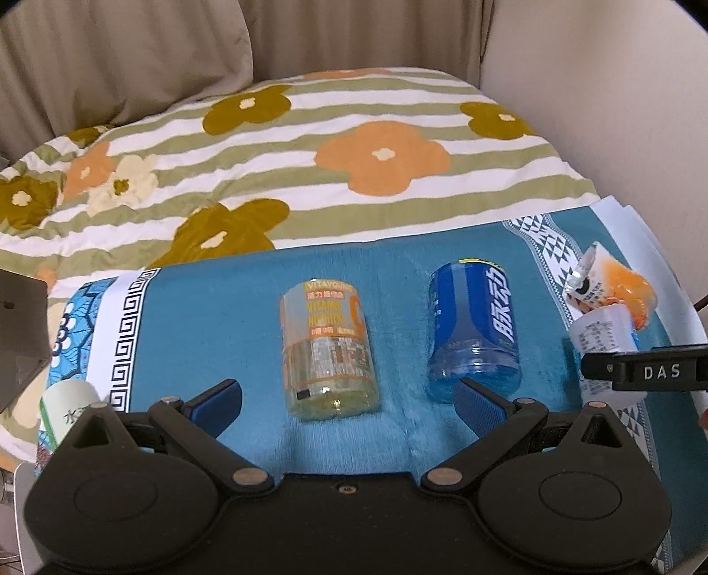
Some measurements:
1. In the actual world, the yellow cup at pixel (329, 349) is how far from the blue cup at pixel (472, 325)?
Somewhere around 8.7 cm.
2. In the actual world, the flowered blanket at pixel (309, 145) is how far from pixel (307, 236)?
Somewhere around 27.8 cm.
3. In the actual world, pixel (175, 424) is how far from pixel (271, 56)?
Somewhere around 128.6 cm.
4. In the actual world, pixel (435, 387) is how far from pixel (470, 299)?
Somewhere around 6.0 cm.
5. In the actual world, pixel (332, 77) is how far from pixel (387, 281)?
Somewhere around 93.8 cm.
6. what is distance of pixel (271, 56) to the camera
Estimated at 92.1 cm.
